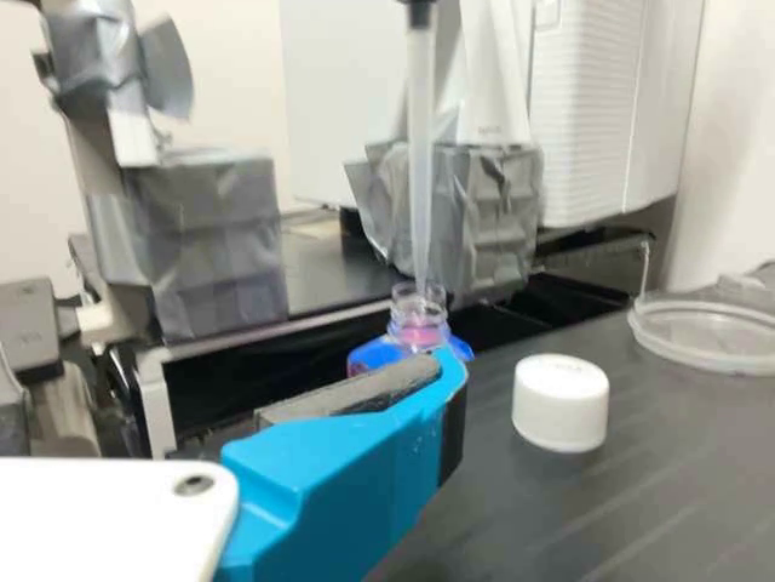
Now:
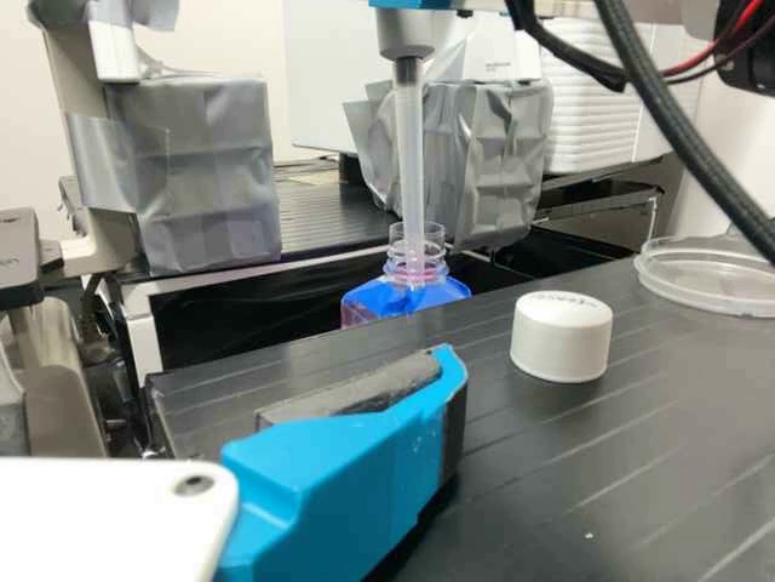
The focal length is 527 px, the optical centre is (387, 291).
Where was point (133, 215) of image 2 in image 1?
[149, 287]
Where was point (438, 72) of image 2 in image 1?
[434, 136]
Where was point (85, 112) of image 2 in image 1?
[104, 193]
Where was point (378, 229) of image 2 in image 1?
[380, 284]
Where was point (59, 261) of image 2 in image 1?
[78, 333]
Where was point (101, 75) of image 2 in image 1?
[120, 162]
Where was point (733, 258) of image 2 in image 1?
[725, 312]
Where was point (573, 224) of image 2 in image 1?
[570, 270]
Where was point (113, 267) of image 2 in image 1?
[127, 334]
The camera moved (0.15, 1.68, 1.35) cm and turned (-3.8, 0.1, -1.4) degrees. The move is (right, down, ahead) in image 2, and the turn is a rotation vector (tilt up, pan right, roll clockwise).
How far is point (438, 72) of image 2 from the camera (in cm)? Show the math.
Same point in image 1: (434, 136)
Lens distortion: small
Without the rotation = (434, 136) rotated by (3.8, -0.1, 1.4) degrees = (438, 98)
Shift in y = 98 − 72 = 26 px
Pixels from centre = 98 − 291 = -193 px
Depth = (focal length × move down − pixels from centre × move ahead) ÷ shift = (527 × 1.68 − (-193) × 1.35) ÷ 26 = (885.36 − (-260.55)) ÷ 26 = 1145.91 ÷ 26 = 44.1 cm
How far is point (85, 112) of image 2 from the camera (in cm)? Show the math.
Same point in image 1: (104, 193)
Lens distortion: small
Without the rotation = (104, 193) rotated by (3.8, -0.1, 1.4) degrees = (101, 149)
Shift in y = 149 − 112 = 37 px
Pixels from centre = 149 − 291 = -142 px
Depth = (focal length × move down − pixels from centre × move ahead) ÷ shift = (527 × 1.68 − (-142) × 1.35) ÷ 37 = (885.36 − (-191.7)) ÷ 37 = 1077.06 ÷ 37 = 29.1 cm
